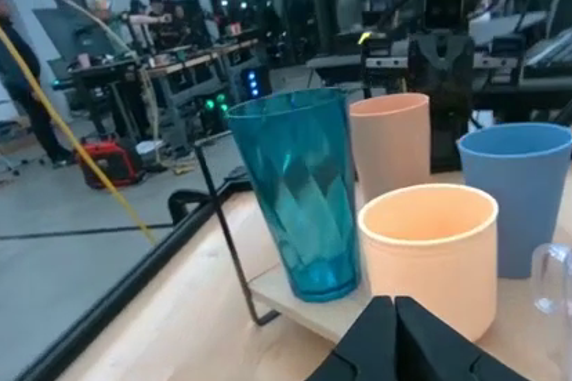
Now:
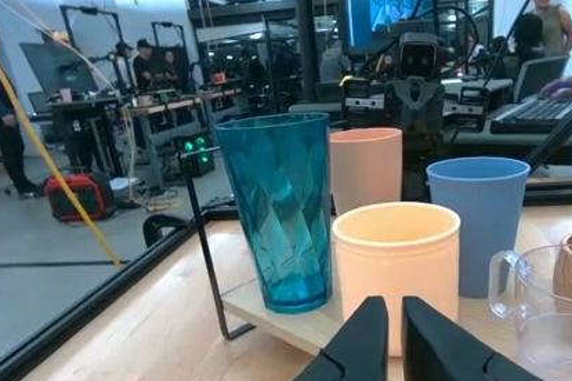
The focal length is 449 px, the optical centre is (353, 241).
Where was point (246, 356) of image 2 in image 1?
[278, 345]
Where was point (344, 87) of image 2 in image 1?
[364, 45]
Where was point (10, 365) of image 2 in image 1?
[50, 360]
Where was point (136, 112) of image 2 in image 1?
[154, 73]
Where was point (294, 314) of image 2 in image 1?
[323, 302]
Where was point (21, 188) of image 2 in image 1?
[54, 157]
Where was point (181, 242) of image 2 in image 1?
[206, 218]
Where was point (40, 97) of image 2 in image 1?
[60, 64]
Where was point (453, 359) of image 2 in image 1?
on the gripper
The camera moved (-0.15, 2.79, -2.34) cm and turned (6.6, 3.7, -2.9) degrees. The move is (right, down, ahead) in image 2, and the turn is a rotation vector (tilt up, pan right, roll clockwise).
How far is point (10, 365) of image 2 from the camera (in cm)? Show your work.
Match in image 1: (50, 360)
Lens distortion: small
Corrected for the turn = (50, 360) rotated by (-6.6, -3.7, 2.9) degrees = (-15, 407)
Shift in y = 407 − 365 = 42 px
Pixels from centre = 407 − 241 = 166 px
Depth = (focal length × move down − pixels from centre × move ahead) ÷ shift = (449 × 2.79 − 166 × (-2.34)) ÷ 42 = (1252.71 − (-388.44)) ÷ 42 = 1641.15 ÷ 42 = 39.1 cm
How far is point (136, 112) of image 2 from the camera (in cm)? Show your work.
Match in image 1: (154, 73)
Lens distortion: small
Corrected for the turn = (154, 73) rotated by (-6.6, -3.7, 2.9) degrees = (134, 115)
Shift in y = 115 − 112 = 3 px, too small to triangulate
Estimated depth ≈ 419.6 cm
